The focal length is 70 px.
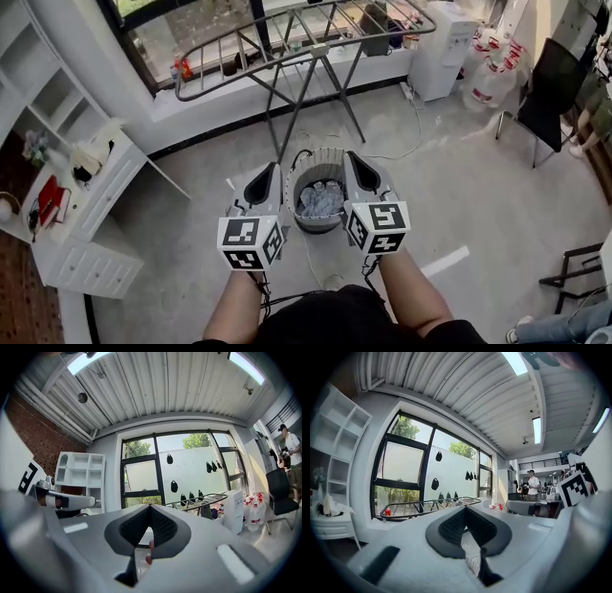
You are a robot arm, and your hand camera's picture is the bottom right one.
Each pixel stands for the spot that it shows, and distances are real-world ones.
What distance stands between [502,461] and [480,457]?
1.36 metres

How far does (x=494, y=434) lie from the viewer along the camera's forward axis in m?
2.10

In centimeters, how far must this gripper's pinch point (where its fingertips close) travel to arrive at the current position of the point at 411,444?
153.7

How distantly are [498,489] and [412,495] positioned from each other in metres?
2.72

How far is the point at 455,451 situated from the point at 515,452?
3.10m

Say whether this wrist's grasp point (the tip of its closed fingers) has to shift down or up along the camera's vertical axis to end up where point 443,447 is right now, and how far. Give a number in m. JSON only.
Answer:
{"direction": "up", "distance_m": 0.624}

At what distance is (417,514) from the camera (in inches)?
20.84

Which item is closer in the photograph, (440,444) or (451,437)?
(440,444)

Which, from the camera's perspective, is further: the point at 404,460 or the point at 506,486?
the point at 506,486

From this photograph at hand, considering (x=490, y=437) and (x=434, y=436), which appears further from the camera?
(x=490, y=437)

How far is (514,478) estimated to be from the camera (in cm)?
244.6

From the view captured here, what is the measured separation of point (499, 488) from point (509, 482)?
1.499 ft

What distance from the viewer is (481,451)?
2.65 meters

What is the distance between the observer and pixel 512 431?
1.76 m

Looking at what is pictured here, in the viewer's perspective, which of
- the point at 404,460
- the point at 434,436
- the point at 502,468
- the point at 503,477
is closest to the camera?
the point at 404,460

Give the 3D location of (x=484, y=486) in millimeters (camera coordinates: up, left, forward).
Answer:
(-584, -830, 2581)

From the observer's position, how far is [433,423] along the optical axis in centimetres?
145.6

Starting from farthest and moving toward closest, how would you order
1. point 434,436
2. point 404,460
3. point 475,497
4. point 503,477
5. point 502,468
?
1. point 502,468
2. point 503,477
3. point 475,497
4. point 434,436
5. point 404,460

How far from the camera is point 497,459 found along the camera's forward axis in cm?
278.4

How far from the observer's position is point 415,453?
1.28 metres

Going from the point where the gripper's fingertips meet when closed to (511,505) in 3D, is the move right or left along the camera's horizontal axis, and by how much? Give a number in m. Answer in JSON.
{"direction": "right", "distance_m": 0.108}

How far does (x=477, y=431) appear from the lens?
189.3 cm

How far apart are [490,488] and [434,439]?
2611 mm

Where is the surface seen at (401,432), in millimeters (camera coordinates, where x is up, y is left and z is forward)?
(773, 1237, 1061)

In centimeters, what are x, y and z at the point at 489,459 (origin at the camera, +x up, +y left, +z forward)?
(50.7, -116.0, 301.2)

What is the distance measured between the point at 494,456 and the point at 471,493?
6.168 ft

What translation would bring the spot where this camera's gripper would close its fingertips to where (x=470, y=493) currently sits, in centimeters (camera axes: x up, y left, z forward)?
(-63.4, -23.2, 198.9)
